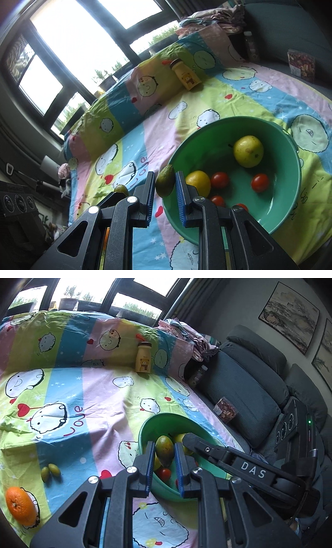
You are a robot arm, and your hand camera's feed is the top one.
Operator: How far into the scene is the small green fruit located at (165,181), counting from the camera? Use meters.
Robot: 0.113 m
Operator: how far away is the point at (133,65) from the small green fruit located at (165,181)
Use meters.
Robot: 1.246 m
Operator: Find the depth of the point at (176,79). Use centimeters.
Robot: 50.5 cm
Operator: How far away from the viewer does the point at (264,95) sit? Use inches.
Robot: 10.6 in
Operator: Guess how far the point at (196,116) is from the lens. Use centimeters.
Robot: 36.6 cm
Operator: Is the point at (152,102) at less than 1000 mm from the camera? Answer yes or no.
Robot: yes
